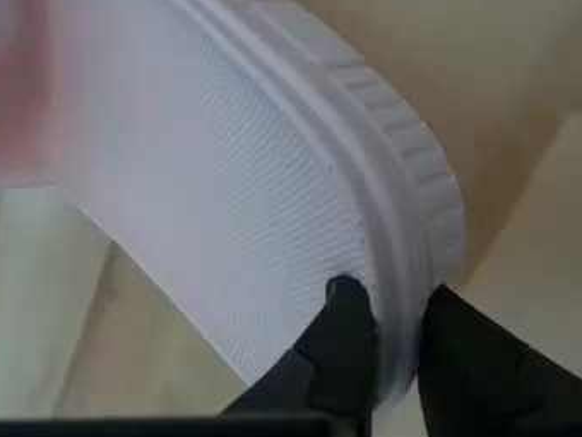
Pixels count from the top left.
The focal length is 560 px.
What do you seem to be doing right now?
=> Gripping a shoe-like item
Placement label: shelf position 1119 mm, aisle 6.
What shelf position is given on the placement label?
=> 1119 mm
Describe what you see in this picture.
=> Black gripper fingers are closed around the edge of a pale, shoe-like item with a textured surface and a ridged rim, above a light tan surface.
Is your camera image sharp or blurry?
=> It is rather soft and blurry, especially toward the upper left.
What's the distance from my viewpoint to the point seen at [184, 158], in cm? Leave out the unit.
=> 14.7
